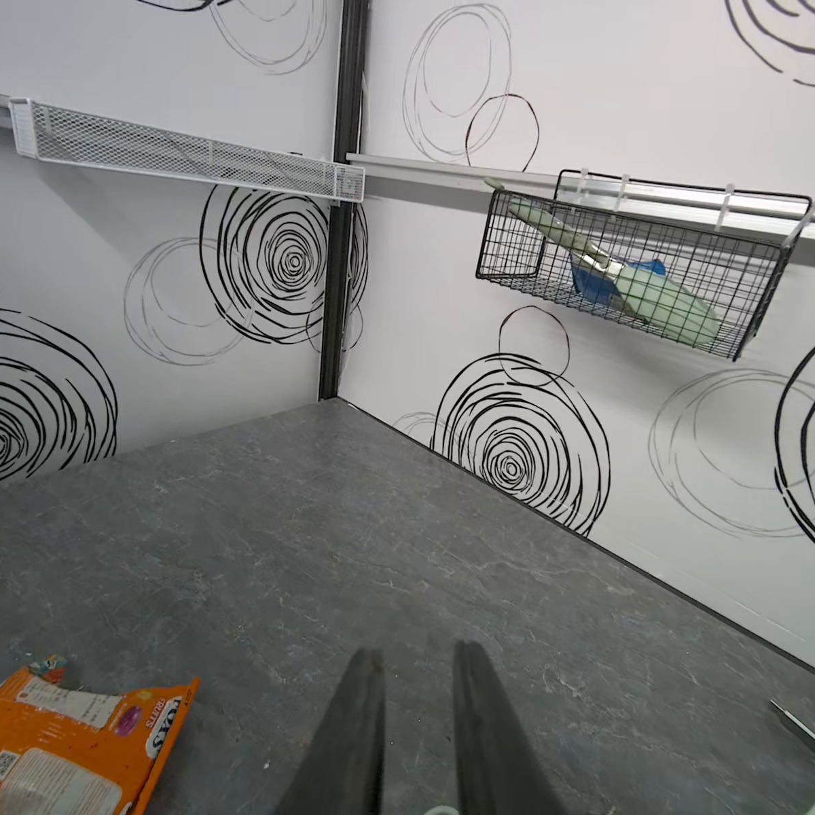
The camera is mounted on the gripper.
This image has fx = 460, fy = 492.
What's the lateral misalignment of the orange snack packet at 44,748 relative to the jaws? 22.5cm left
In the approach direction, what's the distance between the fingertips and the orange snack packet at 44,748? About 10.0cm
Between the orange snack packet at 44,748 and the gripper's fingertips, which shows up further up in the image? The gripper's fingertips
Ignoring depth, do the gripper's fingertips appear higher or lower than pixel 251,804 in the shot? Higher
